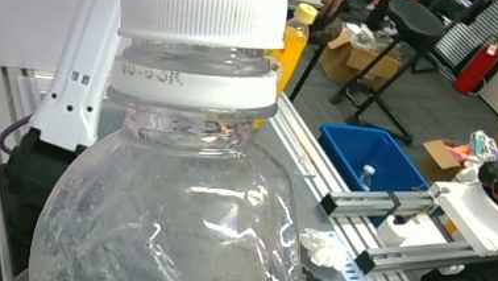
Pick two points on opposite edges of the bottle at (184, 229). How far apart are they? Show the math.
True size ≈ 5.2 cm
Edges: (36, 229), (297, 229)
Size in pixels = 297 - 36 = 261 px
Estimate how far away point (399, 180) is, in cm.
179.4
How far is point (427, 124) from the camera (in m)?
3.233
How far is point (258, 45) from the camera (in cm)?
8.4
